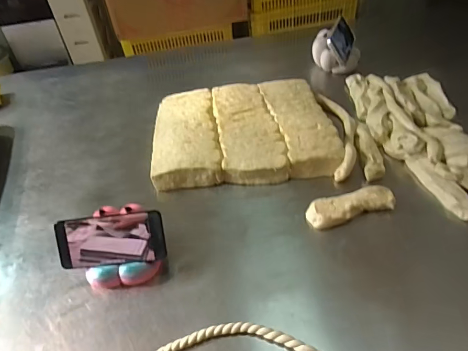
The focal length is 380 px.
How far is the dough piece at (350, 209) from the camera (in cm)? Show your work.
Edge pixels: (305, 218), (394, 195)
Actual span parallel to the image plane: about 14.9 cm
Span in pixels = sqrt((394 - 305)^2 + (218 - 195)^2) = 92 px
Distance = focal length * actual span / span in pixels = 380 * 14.9 / 92 = 61.5 cm
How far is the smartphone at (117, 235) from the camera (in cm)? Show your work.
Edge pixels: (57, 246), (164, 234)
Actual span parallel to the image plane: about 15.9 cm
Span in pixels = sqrt((164 - 57)^2 + (246 - 234)^2) = 108 px
Distance = focal length * actual span / span in pixels = 380 * 15.9 / 108 = 55.9 cm
